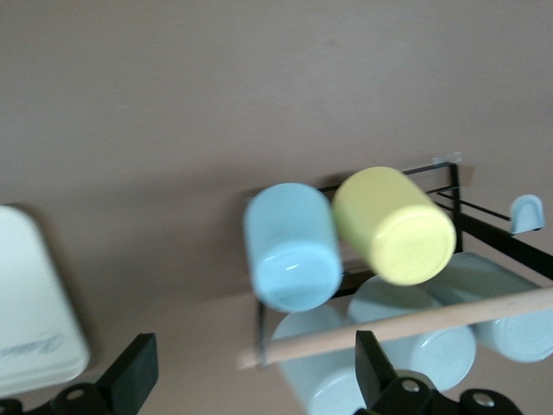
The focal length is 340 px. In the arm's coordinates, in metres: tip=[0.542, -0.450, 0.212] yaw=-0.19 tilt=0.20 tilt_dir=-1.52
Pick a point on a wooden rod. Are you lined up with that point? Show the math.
Wooden rod: pixel (537, 300)
Spot straight below the gripper: (259, 282)
Gap right in the picture ≈ 0.177 m
Gap up in the picture ≈ -0.012 m
Picture right, in the arm's axes = (cos(yaw), sin(yaw)) = (cos(-0.19), sin(-0.19)) = (0.982, -0.189)
Picture up, in the arm's axes = (-sin(yaw), cos(yaw)) = (0.189, 0.982)
Move = gap right · picture right + gap up · picture up = 0.177 · (0.982, -0.189) + (-0.012) · (0.189, 0.982) = (0.172, -0.045) m
New position = tip + move = (0.542, -0.450) + (0.172, -0.045) = (0.714, -0.495) m
Distance to move = √(0.172² + (-0.045)²) = 0.178 m
Lined up (within 0.02 m)? 0.178 ≥ 0.02, so no
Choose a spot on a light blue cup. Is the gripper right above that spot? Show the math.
Light blue cup: pixel (292, 251)
Spot straight below the gripper: (259, 282)
Gap right in the picture ≈ 0.023 m
Gap up in the picture ≈ 0.021 m
Picture right, in the arm's axes = (cos(yaw), sin(yaw)) = (cos(-0.19), sin(-0.19)) = (0.982, -0.189)
Picture up, in the arm's axes = (-sin(yaw), cos(yaw)) = (0.189, 0.982)
Move = gap right · picture right + gap up · picture up = 0.023 · (0.982, -0.189) + 0.021 · (0.189, 0.982) = (0.027, 0.016) m
New position = tip + move = (0.542, -0.450) + (0.027, 0.016) = (0.569, -0.434) m
Distance to move = √(0.027² + 0.016²) = 0.031 m
Lined up (within 0.02 m)? 0.031 ≥ 0.02, so no
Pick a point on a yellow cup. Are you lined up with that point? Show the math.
Yellow cup: pixel (392, 224)
Spot straight below the gripper: (259, 282)
Gap right in the picture ≈ 0.085 m
Gap up in the picture ≈ 0.038 m
Picture right, in the arm's axes = (cos(yaw), sin(yaw)) = (cos(-0.19), sin(-0.19)) = (0.982, -0.189)
Picture up, in the arm's axes = (-sin(yaw), cos(yaw)) = (0.189, 0.982)
Move = gap right · picture right + gap up · picture up = 0.085 · (0.982, -0.189) + 0.038 · (0.189, 0.982) = (0.091, 0.021) m
New position = tip + move = (0.542, -0.450) + (0.091, 0.021) = (0.633, -0.429) m
Distance to move = √(0.091² + 0.021²) = 0.093 m
Lined up (within 0.02 m)? 0.093 ≥ 0.02, so no
